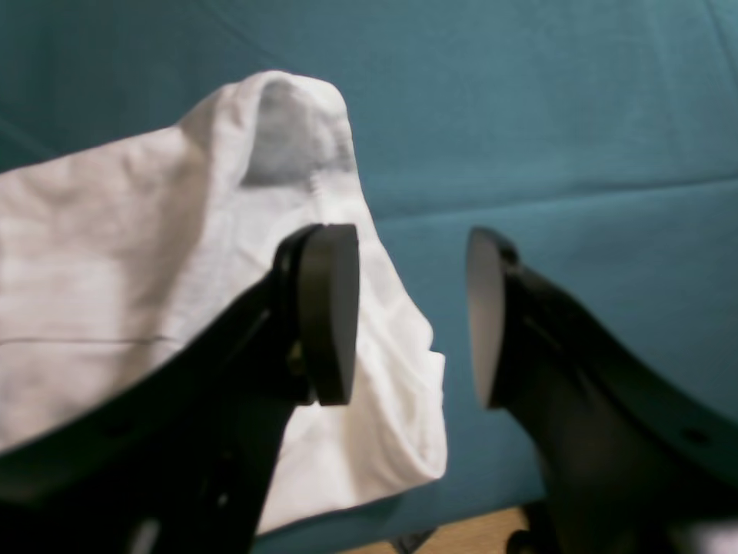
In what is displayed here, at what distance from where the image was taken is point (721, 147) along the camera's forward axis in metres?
0.290

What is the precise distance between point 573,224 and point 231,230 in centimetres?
20.4

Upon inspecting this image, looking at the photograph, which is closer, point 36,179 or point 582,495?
point 582,495

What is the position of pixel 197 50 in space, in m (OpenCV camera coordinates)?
(-0.101, -0.135, 0.261)

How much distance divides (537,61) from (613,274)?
15.7cm

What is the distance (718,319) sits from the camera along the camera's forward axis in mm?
254

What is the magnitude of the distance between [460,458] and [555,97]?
24.3cm

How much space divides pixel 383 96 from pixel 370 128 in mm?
25

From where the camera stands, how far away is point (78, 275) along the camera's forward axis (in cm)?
21.6

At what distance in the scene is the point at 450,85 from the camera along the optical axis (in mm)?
272

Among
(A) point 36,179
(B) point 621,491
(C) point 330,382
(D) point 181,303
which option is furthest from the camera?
(A) point 36,179

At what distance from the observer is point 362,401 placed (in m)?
0.208

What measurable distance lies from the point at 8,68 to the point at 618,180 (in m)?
0.374

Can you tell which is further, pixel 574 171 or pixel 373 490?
pixel 574 171

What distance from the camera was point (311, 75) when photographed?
0.863 ft

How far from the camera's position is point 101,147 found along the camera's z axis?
9.05 inches

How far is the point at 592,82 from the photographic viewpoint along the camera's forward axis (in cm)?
28.8

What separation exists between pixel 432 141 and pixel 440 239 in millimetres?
64

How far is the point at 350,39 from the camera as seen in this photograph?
0.273 m

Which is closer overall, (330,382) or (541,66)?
(330,382)

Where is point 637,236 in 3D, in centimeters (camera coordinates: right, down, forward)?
(17.7, -2.7, 26.1)

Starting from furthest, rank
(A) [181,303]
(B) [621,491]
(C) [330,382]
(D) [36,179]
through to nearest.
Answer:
1. (D) [36,179]
2. (A) [181,303]
3. (C) [330,382]
4. (B) [621,491]

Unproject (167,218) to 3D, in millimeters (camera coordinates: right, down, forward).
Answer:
(-99, -29, 220)
